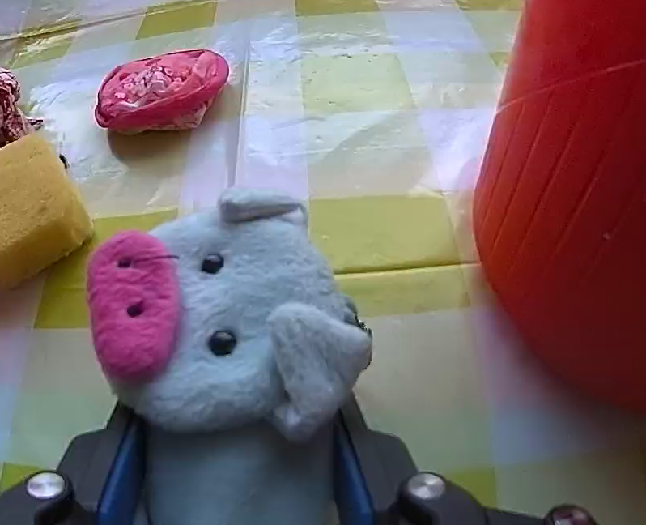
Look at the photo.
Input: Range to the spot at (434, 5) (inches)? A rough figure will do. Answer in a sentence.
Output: The spot at (434, 5) lies at roughly 12 in from the camera.
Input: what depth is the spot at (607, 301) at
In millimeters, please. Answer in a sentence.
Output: In this image, the depth of the spot at (607, 301) is roughly 115 mm.
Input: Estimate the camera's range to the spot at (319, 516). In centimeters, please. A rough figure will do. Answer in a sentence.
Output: From where the picture was taken, the spot at (319, 516) is about 10 cm away.
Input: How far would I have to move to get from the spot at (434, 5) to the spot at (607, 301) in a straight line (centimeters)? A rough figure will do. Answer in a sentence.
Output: In the real scene, the spot at (434, 5) and the spot at (607, 301) are separated by 26 cm, point to point.
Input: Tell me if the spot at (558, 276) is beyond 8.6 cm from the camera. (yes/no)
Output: Yes
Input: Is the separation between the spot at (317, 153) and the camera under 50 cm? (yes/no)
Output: Yes
